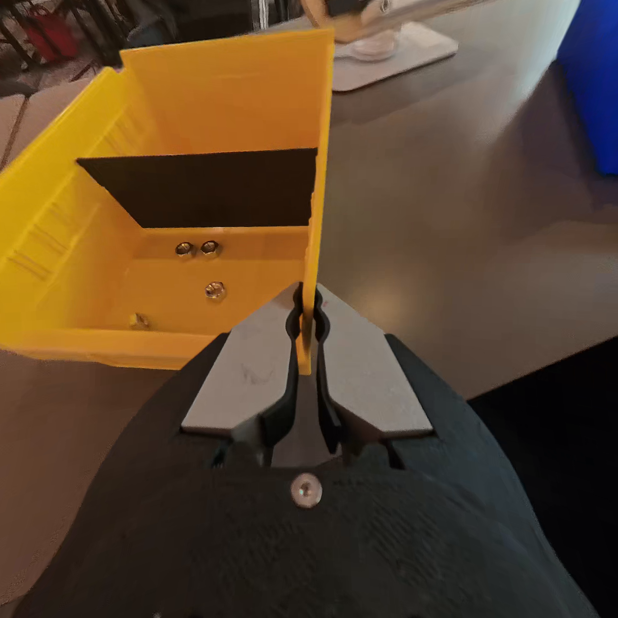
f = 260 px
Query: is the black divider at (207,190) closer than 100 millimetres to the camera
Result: no
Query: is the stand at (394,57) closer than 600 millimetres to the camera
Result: yes
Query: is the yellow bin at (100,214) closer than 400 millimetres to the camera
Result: yes
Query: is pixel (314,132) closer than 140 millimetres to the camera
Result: no
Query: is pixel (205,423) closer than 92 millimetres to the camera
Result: yes
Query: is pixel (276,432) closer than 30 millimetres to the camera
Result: no
